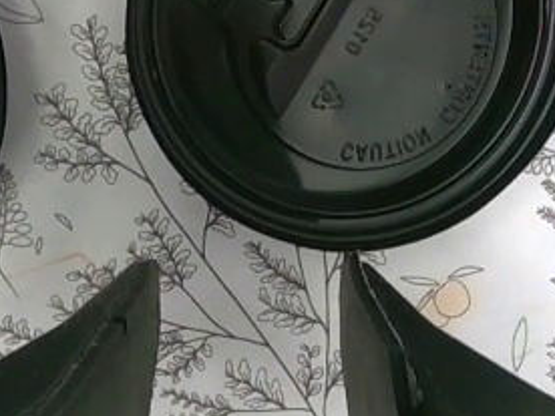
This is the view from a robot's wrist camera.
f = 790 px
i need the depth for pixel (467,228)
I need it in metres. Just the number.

0.187

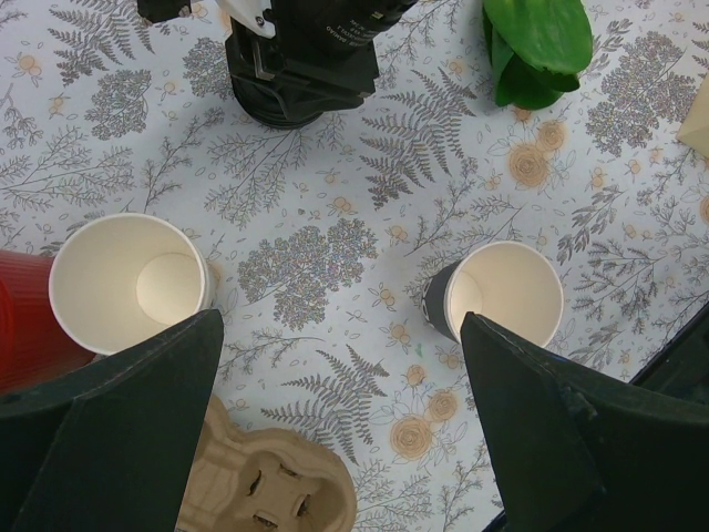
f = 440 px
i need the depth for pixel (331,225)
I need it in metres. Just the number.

0.406

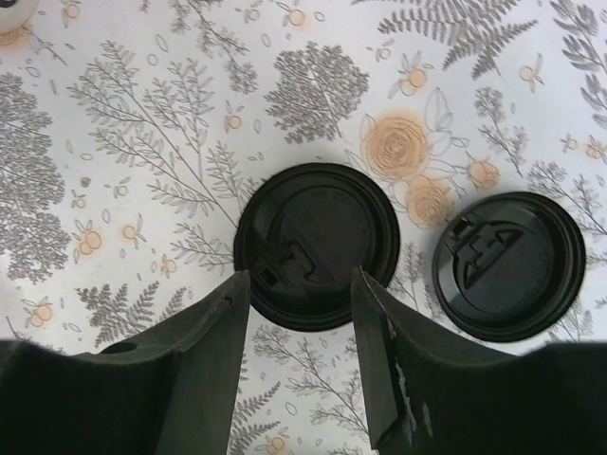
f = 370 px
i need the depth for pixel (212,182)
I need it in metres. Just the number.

0.233

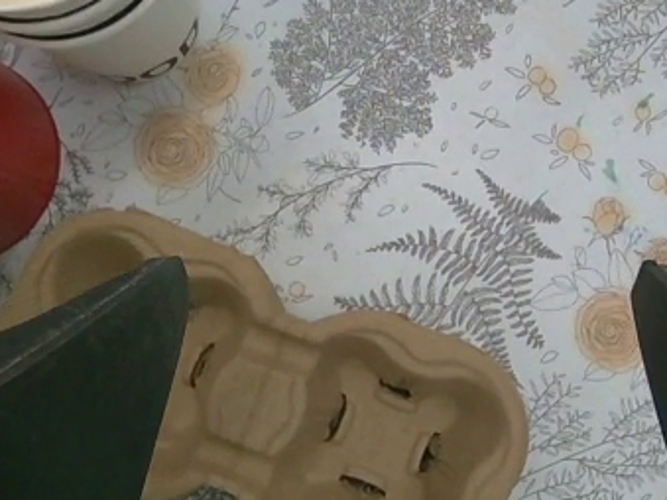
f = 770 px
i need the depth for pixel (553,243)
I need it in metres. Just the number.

0.383

